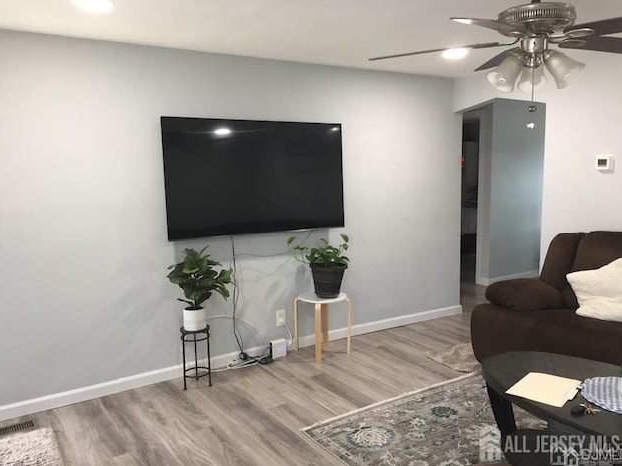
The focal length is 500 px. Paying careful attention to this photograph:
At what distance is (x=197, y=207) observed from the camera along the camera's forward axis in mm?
3501

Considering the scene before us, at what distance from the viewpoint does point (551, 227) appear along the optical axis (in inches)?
162

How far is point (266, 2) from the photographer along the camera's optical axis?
253 centimetres

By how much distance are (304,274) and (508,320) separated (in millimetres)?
1627

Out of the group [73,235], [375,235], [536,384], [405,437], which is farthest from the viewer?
[375,235]

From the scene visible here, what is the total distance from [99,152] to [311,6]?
1.65 metres

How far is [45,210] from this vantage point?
10.1 feet

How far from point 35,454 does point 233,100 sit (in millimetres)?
2549

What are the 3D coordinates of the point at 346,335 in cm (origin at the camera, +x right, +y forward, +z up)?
(32, 442, -92)

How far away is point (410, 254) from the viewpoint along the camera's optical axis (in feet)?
15.6

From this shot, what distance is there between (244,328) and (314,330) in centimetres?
66

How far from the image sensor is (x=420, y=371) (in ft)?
11.9

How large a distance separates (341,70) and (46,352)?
3.05 m

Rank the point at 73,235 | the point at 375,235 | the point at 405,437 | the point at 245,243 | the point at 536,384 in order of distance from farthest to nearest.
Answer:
1. the point at 375,235
2. the point at 245,243
3. the point at 73,235
4. the point at 405,437
5. the point at 536,384

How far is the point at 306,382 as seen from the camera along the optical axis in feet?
11.4

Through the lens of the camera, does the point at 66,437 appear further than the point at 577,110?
No

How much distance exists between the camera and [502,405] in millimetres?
2415

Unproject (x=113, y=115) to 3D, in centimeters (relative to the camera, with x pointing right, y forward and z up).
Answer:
(-129, 326, 77)

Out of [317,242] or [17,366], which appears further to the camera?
[317,242]

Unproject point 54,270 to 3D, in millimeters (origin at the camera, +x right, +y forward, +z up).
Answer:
(-1614, 3137, -239)

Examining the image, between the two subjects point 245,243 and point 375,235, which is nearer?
point 245,243

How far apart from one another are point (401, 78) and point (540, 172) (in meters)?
3.04

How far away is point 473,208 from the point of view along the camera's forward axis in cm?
717
